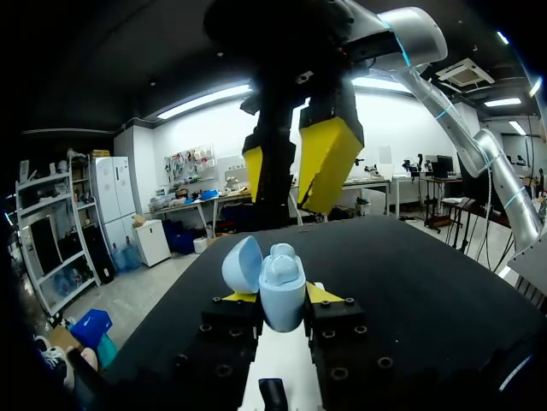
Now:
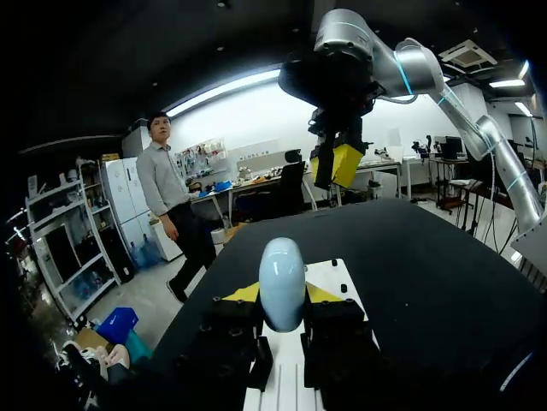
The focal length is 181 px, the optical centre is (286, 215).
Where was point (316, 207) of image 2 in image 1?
[302, 222]
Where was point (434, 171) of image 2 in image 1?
[424, 190]
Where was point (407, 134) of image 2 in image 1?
[398, 152]
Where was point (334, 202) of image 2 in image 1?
[320, 218]
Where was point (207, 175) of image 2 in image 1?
[194, 182]
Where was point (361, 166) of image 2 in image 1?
[350, 183]
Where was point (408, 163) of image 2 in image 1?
[398, 181]
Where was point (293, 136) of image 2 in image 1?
hidden
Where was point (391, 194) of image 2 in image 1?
[379, 212]
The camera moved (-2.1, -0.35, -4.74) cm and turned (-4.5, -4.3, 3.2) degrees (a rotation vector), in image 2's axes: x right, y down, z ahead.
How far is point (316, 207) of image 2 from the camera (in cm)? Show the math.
Match in image 1: (302, 222)
Lens distortion: small
Corrected for the turn = (302, 222) rotated by (4.5, 4.3, -3.2) degrees = (316, 206)
Shift in y = 206 − 207 = -1 px, too small to triangulate
Depth ≈ 317.2 cm
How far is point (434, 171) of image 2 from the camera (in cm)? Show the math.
Match in image 1: (424, 190)
Lens distortion: too large to triangulate
Depth ≈ 258.4 cm
